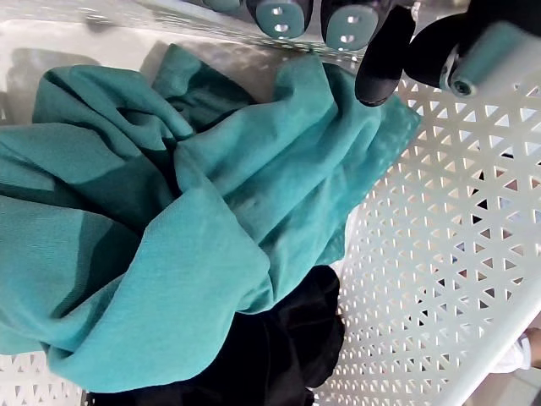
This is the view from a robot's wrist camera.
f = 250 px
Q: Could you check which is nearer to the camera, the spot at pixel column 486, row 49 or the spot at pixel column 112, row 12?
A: spot at pixel column 486, row 49
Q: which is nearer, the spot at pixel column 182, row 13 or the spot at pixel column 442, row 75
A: spot at pixel column 442, row 75
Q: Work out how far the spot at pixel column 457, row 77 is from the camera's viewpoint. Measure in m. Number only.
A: 0.048
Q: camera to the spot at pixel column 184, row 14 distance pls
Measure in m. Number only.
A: 0.093
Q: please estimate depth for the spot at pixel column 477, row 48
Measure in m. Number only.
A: 0.043
